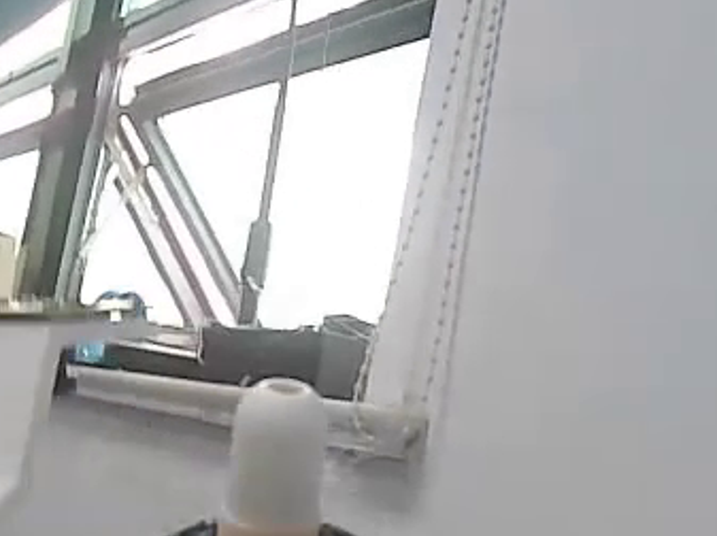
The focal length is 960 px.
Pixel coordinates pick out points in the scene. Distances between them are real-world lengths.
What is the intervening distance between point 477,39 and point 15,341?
60.4 centimetres

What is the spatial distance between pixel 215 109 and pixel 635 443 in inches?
39.40

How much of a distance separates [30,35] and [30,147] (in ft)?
0.76

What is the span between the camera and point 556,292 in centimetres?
58.5

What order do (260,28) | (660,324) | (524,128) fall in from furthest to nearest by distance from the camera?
(260,28), (524,128), (660,324)

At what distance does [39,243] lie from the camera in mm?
1689

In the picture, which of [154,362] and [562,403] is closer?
[562,403]

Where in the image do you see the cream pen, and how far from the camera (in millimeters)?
[269, 460], 115 millimeters

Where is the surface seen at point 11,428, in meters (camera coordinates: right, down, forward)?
(-0.057, 0.026, 0.154)

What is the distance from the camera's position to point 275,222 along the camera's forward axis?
3.540 feet

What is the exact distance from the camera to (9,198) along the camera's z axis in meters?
1.92

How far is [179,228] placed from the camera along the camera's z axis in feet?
4.65

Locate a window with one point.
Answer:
(190, 162)

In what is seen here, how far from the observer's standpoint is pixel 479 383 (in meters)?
0.60

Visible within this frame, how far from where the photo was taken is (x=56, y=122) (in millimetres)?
1763

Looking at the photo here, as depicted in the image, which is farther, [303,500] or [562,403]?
[562,403]

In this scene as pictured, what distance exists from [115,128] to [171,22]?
0.735 feet

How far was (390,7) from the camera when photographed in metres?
1.04

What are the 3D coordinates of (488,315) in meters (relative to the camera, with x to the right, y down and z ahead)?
(0.083, 0.031, 0.619)
